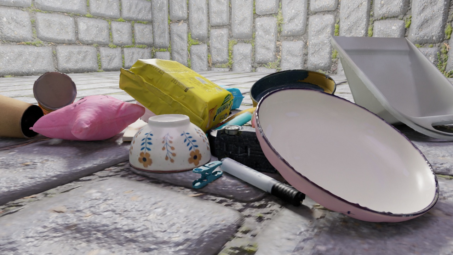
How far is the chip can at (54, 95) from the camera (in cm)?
66.1
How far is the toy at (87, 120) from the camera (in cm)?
54.8
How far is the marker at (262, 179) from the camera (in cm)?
36.7
